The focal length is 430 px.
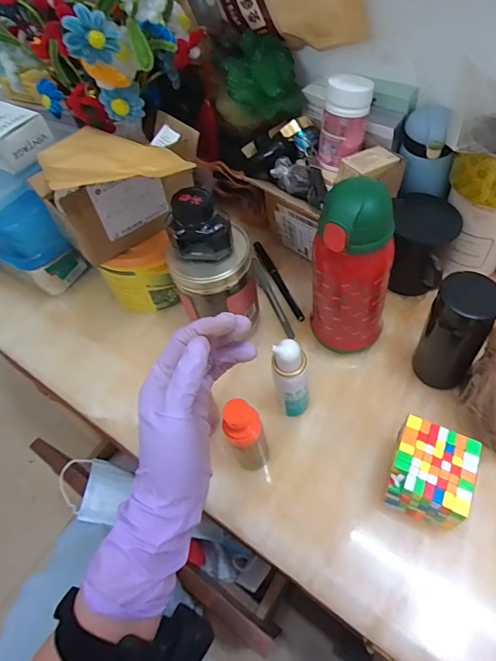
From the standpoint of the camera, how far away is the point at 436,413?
44.8 centimetres

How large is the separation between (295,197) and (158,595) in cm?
38.6

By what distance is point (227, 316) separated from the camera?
301 mm

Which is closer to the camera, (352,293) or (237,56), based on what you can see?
(352,293)

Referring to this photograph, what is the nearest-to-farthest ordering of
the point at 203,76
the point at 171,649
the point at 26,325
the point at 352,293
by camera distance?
the point at 171,649 → the point at 352,293 → the point at 203,76 → the point at 26,325

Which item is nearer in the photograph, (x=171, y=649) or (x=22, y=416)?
(x=171, y=649)

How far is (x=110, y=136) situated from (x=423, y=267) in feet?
1.206

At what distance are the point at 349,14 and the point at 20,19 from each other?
387mm

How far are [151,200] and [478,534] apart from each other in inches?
17.95

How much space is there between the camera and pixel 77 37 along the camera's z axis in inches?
13.20

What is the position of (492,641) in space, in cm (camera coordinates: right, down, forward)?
(18.7, 23.4, 34.7)

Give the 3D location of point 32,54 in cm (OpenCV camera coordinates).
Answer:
(-25.6, -33.0, 49.8)

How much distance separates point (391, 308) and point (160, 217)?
0.299 m

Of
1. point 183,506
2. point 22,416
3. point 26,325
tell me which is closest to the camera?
point 183,506

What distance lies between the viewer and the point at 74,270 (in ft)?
1.962

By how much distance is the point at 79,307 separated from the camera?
0.601m

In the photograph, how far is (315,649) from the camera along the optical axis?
82.2 centimetres

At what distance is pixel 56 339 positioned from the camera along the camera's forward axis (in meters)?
0.603

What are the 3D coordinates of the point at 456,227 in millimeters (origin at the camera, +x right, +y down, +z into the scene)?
(236, -117, 462)

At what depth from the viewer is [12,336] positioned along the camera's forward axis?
603mm

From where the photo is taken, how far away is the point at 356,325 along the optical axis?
1.458ft

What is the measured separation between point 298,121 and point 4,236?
38.5cm
